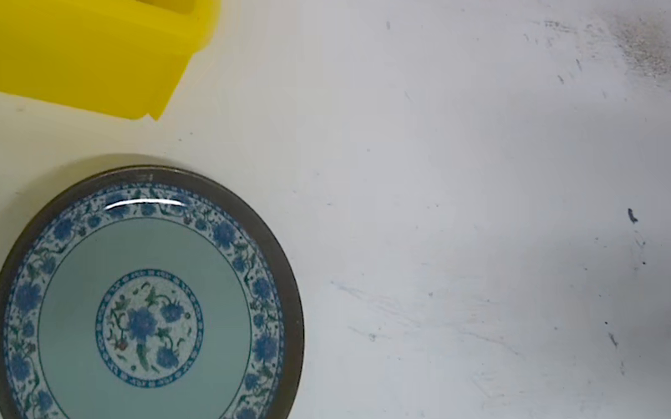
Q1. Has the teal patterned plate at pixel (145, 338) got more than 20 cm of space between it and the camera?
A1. yes

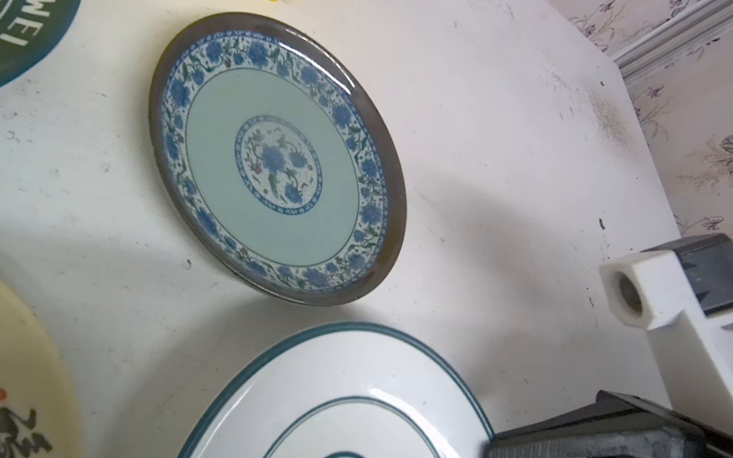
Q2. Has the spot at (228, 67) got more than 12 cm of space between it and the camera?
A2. yes

